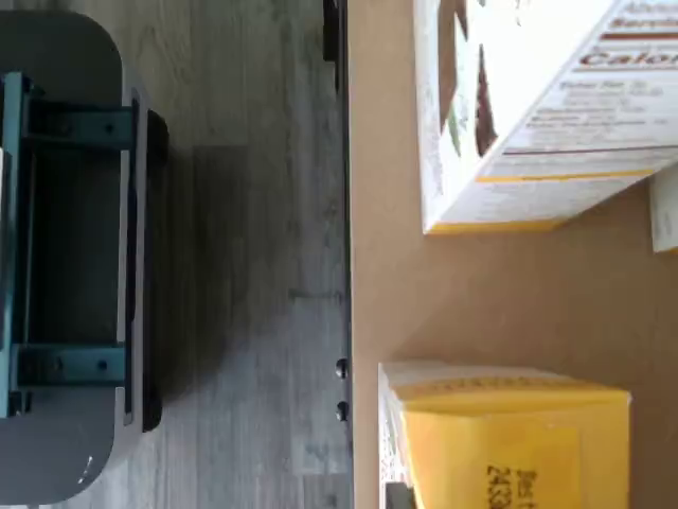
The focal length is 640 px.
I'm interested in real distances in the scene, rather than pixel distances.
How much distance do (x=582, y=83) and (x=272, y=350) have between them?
0.909 meters

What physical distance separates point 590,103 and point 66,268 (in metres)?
0.644

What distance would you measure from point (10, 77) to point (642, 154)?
2.056ft

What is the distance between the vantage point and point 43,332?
0.654m

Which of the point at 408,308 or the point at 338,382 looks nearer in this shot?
the point at 408,308

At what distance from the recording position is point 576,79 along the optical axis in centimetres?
10.5

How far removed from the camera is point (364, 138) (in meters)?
0.271

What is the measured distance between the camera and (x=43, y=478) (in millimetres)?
634

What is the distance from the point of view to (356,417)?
258mm

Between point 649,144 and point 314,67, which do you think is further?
point 314,67

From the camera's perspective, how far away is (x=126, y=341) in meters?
0.652

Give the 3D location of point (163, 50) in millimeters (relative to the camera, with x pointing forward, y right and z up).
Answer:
(1047, -300, 351)

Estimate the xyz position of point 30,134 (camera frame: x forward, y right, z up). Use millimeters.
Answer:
(616, -304, 126)

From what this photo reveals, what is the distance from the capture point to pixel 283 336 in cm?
99.0

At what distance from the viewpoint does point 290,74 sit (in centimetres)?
104.5

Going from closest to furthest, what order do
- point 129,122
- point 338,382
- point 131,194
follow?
point 129,122
point 131,194
point 338,382

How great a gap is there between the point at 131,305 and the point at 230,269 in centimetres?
31.2

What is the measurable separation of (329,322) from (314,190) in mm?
213

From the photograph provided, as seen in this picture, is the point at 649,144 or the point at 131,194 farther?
the point at 131,194

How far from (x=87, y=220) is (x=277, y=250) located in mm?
373

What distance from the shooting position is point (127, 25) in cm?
105.1

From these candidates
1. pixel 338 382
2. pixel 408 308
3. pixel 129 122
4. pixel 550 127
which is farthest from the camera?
pixel 338 382

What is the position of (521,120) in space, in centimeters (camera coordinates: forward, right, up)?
(12.5, 3.4, 2.8)
